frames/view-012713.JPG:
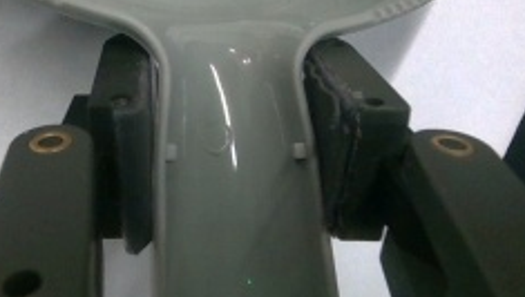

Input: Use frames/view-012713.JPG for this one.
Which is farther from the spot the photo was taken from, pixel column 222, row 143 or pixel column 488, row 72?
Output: Pixel column 488, row 72.
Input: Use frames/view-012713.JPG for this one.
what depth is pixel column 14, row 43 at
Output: Roughly 4.4 inches.
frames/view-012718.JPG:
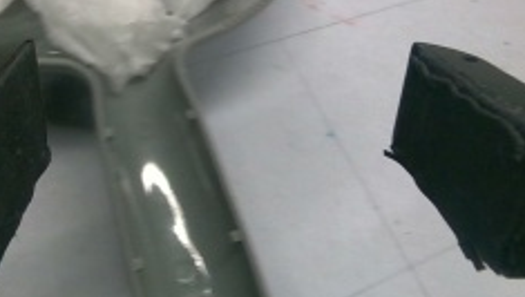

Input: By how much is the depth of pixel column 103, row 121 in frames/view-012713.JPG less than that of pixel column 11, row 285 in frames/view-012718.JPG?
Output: 2.0 inches.
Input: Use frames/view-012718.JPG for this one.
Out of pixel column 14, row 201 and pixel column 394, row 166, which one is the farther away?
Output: Pixel column 394, row 166.
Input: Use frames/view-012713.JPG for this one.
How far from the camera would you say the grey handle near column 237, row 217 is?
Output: Roughly 3.5 inches.
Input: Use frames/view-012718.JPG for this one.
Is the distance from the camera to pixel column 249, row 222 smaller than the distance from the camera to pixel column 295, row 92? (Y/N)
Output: Y.
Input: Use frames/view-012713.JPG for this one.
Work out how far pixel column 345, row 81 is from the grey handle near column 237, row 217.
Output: Roughly 1.2 inches.
